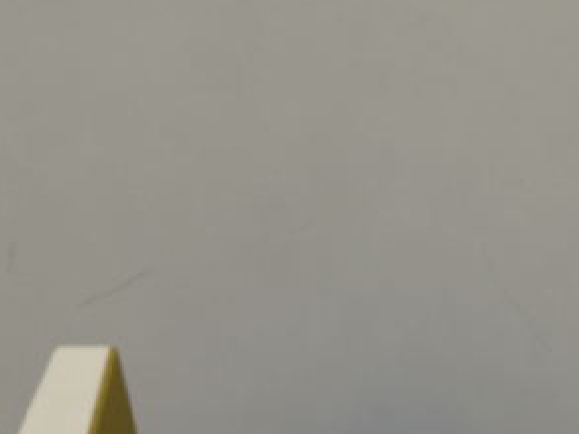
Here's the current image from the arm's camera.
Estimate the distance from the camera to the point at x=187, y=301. 19.0 centimetres
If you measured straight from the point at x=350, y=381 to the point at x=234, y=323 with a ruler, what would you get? 2.4 centimetres
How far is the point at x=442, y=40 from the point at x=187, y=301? 6.9 centimetres
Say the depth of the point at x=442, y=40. 19.4 centimetres
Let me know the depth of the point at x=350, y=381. 19.1 centimetres
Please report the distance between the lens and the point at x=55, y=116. 18.8 centimetres
